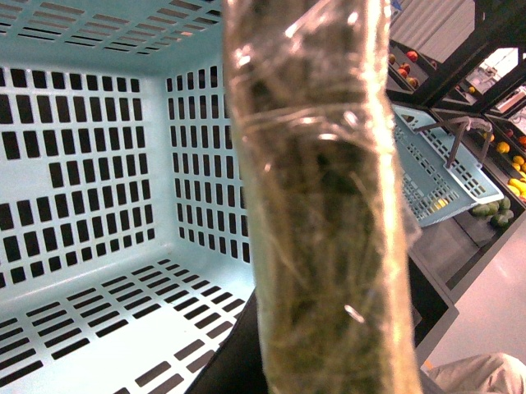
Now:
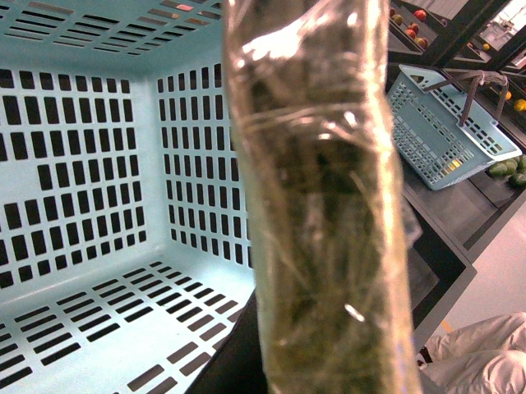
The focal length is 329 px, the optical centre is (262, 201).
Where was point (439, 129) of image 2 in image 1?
[426, 168]
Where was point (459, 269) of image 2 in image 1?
[441, 309]
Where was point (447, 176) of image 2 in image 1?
[433, 214]
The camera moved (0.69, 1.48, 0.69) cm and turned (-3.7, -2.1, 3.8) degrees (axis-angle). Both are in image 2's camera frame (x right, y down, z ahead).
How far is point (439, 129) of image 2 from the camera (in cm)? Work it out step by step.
Same point in image 1: (426, 168)
Lens distortion: small
Corrected for the turn = (426, 168) rotated by (3.7, 2.1, -3.8) degrees = (440, 134)
Parallax in y = 134 - 129 = 5 px, too small to triangulate
Depth by eye ≈ 90.1 cm
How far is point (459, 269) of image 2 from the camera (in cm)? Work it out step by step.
Same point in image 1: (441, 309)
Lens distortion: small
Corrected for the turn = (441, 309) rotated by (3.7, 2.1, -3.8) degrees = (460, 276)
Parallax in y = 276 - 269 = 7 px, too small to triangulate
Depth by eye ≈ 65.0 cm
